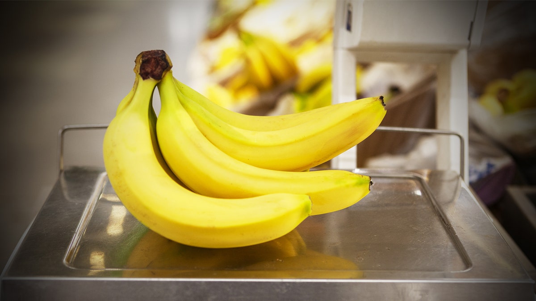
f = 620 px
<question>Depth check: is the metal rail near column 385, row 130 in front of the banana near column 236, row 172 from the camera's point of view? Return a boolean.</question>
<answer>false</answer>
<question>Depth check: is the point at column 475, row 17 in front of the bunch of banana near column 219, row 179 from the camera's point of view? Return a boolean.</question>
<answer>false</answer>
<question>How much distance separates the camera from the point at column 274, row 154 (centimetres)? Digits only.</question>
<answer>47.5</answer>
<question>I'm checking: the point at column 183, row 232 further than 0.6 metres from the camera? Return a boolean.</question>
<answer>false</answer>
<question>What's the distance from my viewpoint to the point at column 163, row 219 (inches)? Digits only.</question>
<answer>17.0</answer>
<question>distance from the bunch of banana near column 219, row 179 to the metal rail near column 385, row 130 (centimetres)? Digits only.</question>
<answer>23.7</answer>
